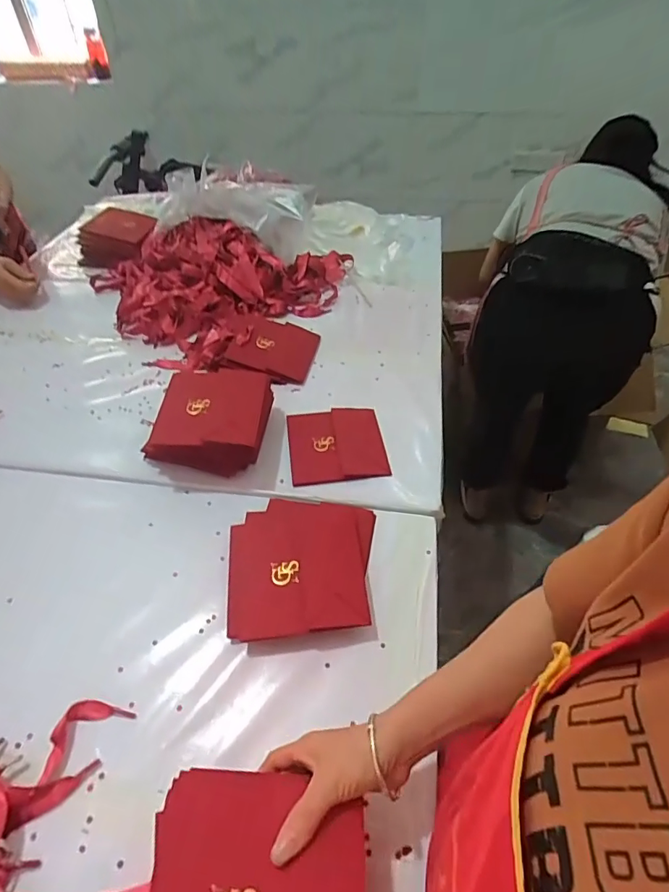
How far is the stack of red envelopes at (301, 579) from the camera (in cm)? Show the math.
Opposite edges: (228, 571), (367, 571)
Actual size ≈ 16.4 cm
Size in pixels = 367 - 228 = 139 px
Focal length ≈ 480 px
Depth = focal length · actual size / size in pixels = 480 · 16.4 / 139 = 56.6 cm
